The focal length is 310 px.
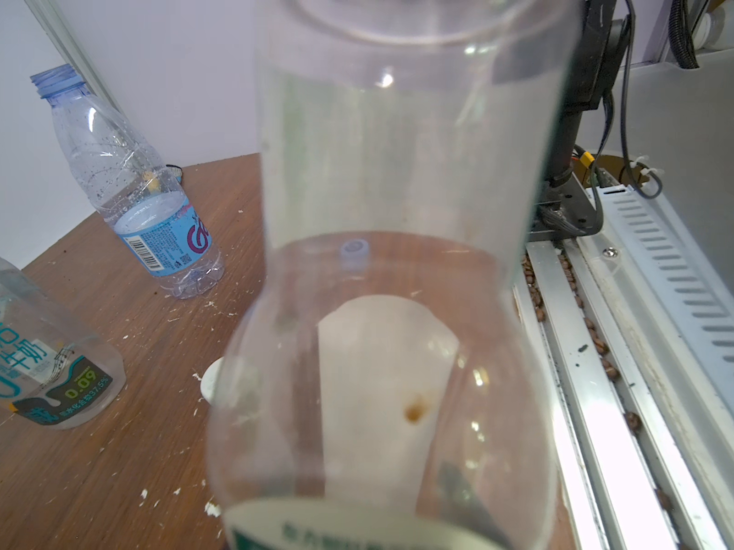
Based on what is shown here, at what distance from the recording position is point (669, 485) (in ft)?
0.497

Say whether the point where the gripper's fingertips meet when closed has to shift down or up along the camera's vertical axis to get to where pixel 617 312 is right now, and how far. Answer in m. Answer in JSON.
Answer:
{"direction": "up", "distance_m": 0.032}

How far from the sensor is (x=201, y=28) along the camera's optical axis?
0.537m

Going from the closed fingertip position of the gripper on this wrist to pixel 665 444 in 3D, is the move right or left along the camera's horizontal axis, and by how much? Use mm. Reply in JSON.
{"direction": "right", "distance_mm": 163}

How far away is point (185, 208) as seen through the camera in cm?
29.5

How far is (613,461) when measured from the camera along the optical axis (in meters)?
0.162

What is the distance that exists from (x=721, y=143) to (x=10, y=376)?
2.153 feet

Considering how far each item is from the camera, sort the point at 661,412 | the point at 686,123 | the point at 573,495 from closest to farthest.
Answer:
1. the point at 573,495
2. the point at 661,412
3. the point at 686,123

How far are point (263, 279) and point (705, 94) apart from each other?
606 millimetres

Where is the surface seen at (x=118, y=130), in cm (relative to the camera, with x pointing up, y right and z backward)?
(10.7, -19.8, -24.8)

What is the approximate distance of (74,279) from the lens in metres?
0.411

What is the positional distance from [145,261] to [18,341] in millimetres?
115

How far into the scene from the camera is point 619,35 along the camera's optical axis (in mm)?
246

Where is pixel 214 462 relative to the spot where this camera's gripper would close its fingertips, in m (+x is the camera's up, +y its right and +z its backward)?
(-0.058, -0.098, -0.101)

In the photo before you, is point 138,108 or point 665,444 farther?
point 138,108

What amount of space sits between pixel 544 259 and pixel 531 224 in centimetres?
4.7

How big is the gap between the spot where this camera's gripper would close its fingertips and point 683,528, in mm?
167

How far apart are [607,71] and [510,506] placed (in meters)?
0.306

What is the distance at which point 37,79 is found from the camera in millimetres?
220

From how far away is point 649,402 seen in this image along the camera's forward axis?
0.180m

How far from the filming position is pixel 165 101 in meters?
0.614

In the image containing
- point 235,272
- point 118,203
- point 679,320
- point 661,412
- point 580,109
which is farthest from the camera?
point 235,272

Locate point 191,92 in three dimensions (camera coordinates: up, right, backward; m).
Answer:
(0.320, -0.332, -0.599)

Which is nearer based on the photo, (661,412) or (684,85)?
(661,412)

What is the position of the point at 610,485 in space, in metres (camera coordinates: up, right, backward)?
(-0.102, 0.126, -0.155)

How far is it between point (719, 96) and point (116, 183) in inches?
27.22

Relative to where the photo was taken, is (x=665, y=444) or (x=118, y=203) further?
(x=118, y=203)
